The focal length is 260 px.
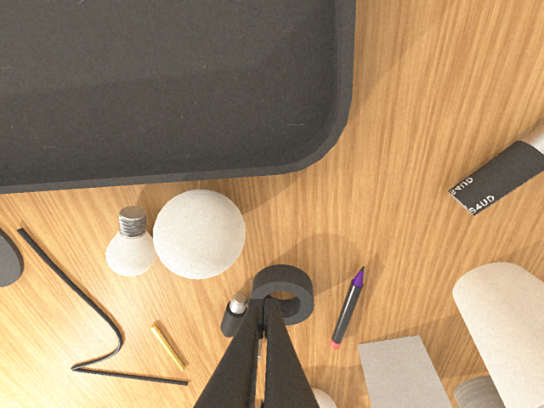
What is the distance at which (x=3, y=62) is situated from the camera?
5.79 inches

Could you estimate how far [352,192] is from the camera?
0.18 m

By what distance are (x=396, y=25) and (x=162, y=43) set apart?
4.78 inches

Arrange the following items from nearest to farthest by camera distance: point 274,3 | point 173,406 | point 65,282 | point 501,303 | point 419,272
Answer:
point 274,3
point 501,303
point 419,272
point 65,282
point 173,406

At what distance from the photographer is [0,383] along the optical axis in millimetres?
351

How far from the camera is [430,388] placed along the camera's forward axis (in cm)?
20.6

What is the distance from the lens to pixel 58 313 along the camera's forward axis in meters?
0.26

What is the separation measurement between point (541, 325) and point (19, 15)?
0.33 metres

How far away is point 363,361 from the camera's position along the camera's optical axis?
0.24 metres

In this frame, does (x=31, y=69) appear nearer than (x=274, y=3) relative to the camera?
No

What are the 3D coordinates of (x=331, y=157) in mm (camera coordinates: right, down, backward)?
(38, -30, -165)

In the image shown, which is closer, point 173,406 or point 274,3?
point 274,3

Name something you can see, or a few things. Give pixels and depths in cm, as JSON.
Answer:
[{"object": "ball", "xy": [199, 234], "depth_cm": 13.8}, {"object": "battery", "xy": [502, 172], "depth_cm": 14.4}, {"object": "plug", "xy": [234, 314], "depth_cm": 22.1}, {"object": "pen", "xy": [347, 309], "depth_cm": 21.9}, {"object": "bulb", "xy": [131, 244], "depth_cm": 17.7}, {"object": "cup", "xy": [507, 328], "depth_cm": 15.8}]

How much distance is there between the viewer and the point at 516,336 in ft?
0.50

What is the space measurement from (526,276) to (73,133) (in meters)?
0.32

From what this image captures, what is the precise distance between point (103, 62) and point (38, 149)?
0.08 meters

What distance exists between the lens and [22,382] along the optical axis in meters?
0.34

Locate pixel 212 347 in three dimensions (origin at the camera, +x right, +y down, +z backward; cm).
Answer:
(-6.4, 15.4, -27.6)
